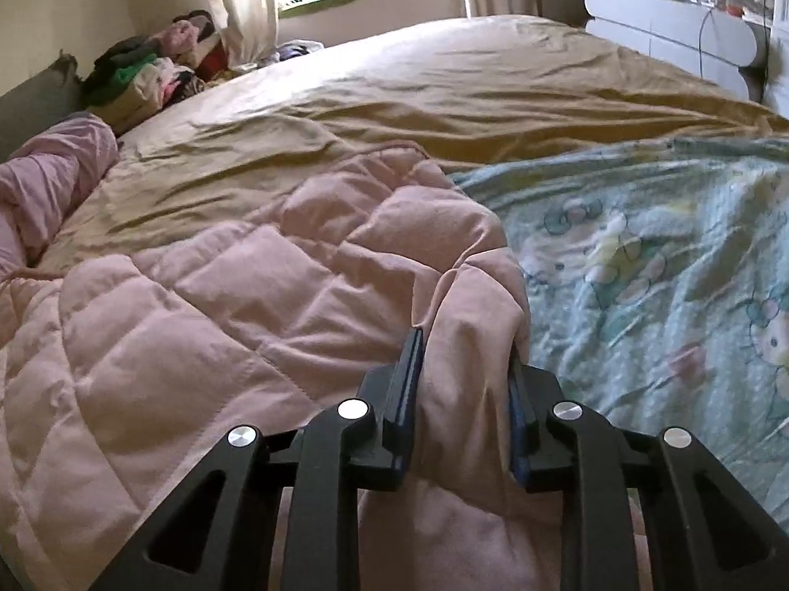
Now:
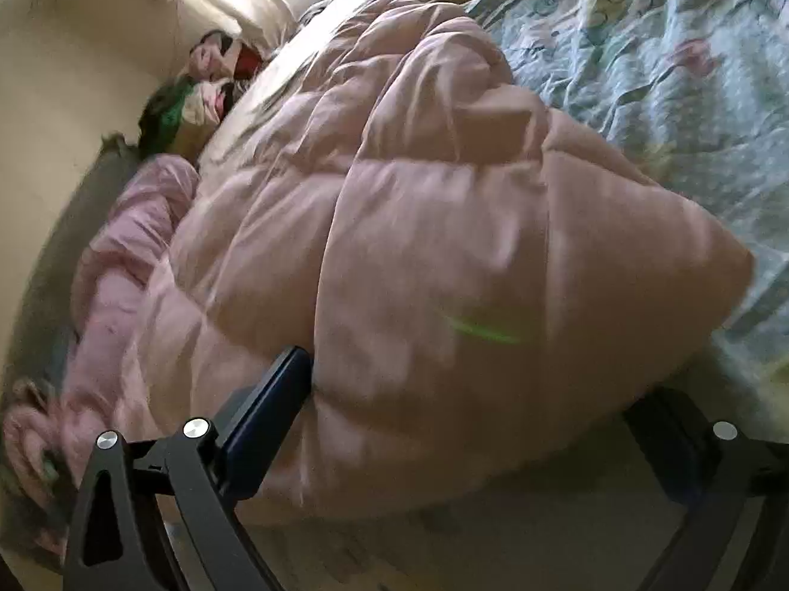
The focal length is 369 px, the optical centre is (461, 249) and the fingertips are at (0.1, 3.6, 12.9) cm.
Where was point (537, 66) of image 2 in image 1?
[537, 307]
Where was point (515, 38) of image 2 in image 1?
[516, 252]
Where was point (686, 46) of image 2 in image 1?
[687, 352]
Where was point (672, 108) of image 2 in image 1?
[661, 424]
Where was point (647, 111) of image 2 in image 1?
[639, 419]
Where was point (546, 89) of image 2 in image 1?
[543, 345]
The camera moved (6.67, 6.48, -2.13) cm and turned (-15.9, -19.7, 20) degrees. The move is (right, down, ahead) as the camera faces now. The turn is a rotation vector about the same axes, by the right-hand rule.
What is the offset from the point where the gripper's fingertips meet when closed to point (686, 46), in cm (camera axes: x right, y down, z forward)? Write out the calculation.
Match in image 1: (687, 352)
Lens distortion: noticeable, but triangulation still works here
Corrected for the turn = (687, 352) rotated by (15.9, 19.7, -20) degrees = (926, 126)
Parallax in x = 926 - 686 = 240 px
Pixels from centre = 926 - 461 = 465 px
Depth = (focal length * move right - pixels from centre * move ahead) / parallax = (369 * 6.67 - 465 * (-2.13)) / 240 = (2461.23 - (-990.45)) / 240 = 3451.68 / 240 = 14.4 cm
Right of the camera: about 11.7 cm
Down from the camera: about -10.6 cm
From the fingertips = (right, down, depth) - fingertips = (11.7, -10.6, 14.4) - (0.1, 3.6, 12.9) = (11.6, -14.2, 1.5) cm
Is that point where the fingertips would close? no
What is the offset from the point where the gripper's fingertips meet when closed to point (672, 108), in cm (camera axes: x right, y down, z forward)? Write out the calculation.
Match in image 1: (661, 424)
Lens distortion: too large to triangulate
Estimated depth: about 13.8 cm
Right of the camera: about 9.5 cm
Down from the camera: about -6.4 cm
From the fingertips = (right, down, depth) - fingertips = (9.5, -6.4, 13.8) - (0.1, 3.6, 12.9) = (9.4, -10.0, 0.9) cm
Is that point where the fingertips would close? no
